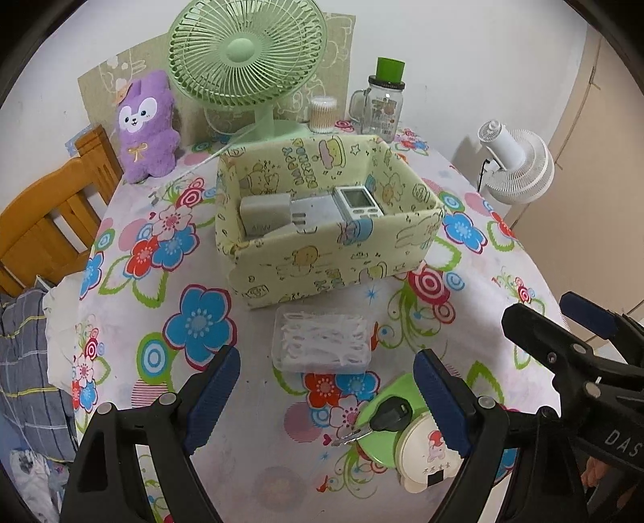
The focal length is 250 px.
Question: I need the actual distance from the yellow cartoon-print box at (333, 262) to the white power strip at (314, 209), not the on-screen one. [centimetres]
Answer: Somewhere around 13.3 centimetres.

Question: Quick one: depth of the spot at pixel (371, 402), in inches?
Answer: Roughly 7.8 inches from the viewpoint.

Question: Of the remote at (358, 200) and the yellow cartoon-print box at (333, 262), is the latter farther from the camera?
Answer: No.

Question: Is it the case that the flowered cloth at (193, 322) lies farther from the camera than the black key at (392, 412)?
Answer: Yes.

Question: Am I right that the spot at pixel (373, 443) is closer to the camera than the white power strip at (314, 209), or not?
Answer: Yes.

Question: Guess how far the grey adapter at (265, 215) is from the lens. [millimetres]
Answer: Maybe 260 millimetres.

